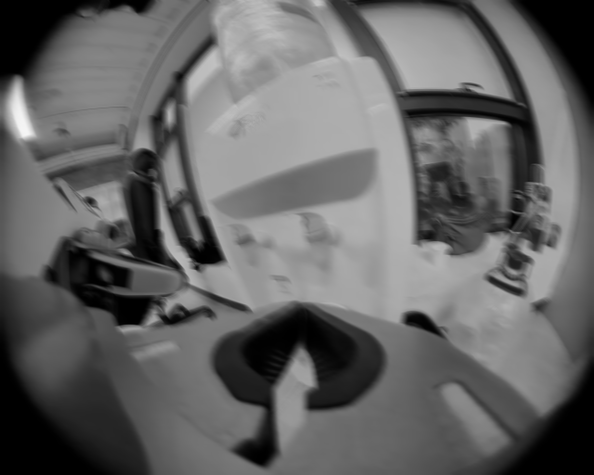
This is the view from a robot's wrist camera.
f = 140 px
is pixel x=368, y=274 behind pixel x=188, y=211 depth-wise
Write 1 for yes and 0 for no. 0
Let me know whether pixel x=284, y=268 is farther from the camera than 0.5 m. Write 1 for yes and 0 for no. 0
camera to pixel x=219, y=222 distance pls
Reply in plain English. About 0.231 m.
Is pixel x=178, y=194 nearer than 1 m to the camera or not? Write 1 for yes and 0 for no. 0
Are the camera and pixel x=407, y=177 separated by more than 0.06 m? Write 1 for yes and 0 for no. 1
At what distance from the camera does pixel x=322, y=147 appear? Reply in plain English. It's about 0.119 m away.
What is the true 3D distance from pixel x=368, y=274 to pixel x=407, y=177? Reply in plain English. The distance is about 0.123 m.
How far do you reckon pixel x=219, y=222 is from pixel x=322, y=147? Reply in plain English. It comes to 0.209 m.
